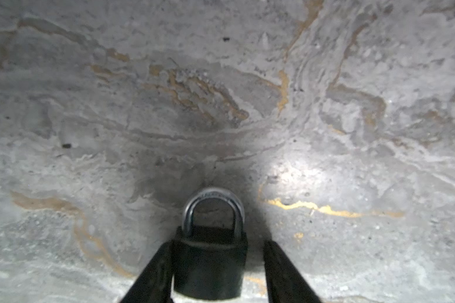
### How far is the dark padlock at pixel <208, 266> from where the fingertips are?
~1.3 cm

